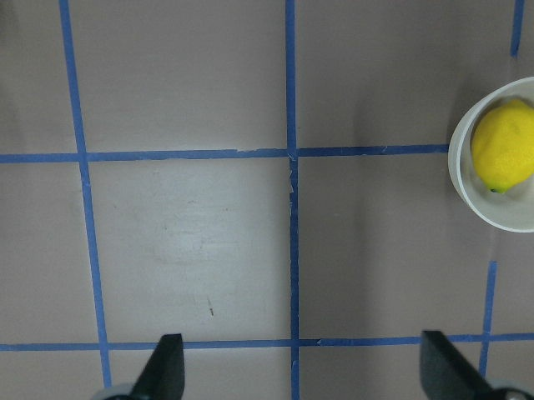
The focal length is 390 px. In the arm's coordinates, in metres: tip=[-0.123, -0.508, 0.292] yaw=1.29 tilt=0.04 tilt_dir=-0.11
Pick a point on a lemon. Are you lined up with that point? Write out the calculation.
Lemon: at (503, 137)
Going straight down, the gripper lands at: (280, 213)
Gap right in the image ~ 0.223 m
Gap up in the image ~ 0.082 m
Image right, in the arm's axes = (cos(yaw), sin(yaw)) = (cos(1.29), sin(1.29)) = (0.277, 0.961)
Image up, in the arm's axes = (-sin(yaw), cos(yaw)) = (-0.961, 0.277)
Move = gap right * image right + gap up * image up = 0.223 * (0.277, 0.961) + 0.082 * (-0.961, 0.277) = (-0.017, 0.237) m
Target = tip + move = (-0.123, -0.508) + (-0.017, 0.237) = (-0.140, -0.271) m
Distance to move = sqrt((-0.017)**2 + 0.237**2) = 0.238 m
Lined up (within 0.02 m)? 0.238 >= 0.02, so no
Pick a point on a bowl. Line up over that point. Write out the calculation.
Bowl: at (509, 212)
Going straight down, the gripper lands at: (280, 213)
Gap right in the image ~ 0.257 m
Gap up in the image ~ -0.001 m
Image right, in the arm's axes = (cos(yaw), sin(yaw)) = (cos(1.29), sin(1.29)) = (0.277, 0.961)
Image up, in the arm's axes = (-sin(yaw), cos(yaw)) = (-0.961, 0.277)
Move = gap right * image right + gap up * image up = 0.257 * (0.277, 0.961) + (-0.001) * (-0.961, 0.277) = (0.072, 0.247) m
Target = tip + move = (-0.123, -0.508) + (0.072, 0.247) = (-0.051, -0.261) m
Distance to move = sqrt(0.072**2 + 0.247**2) = 0.257 m
Lined up to begin with (within 0.02 m)? 0.257 >= 0.02, so no
